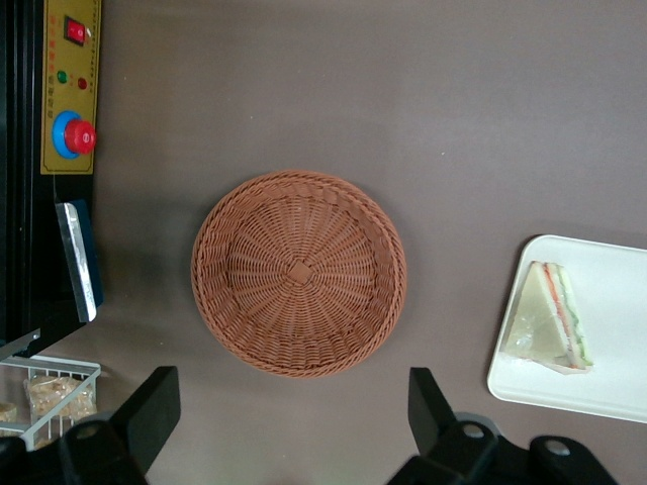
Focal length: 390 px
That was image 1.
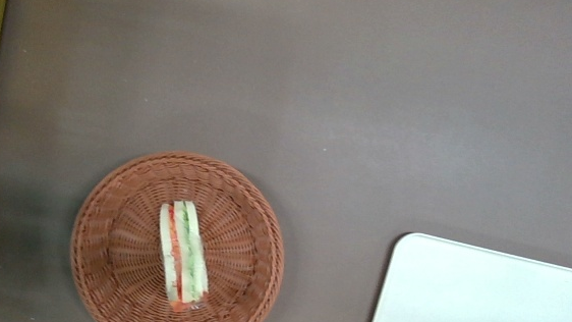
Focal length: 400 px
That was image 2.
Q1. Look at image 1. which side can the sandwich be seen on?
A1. right

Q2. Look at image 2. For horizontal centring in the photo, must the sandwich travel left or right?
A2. right

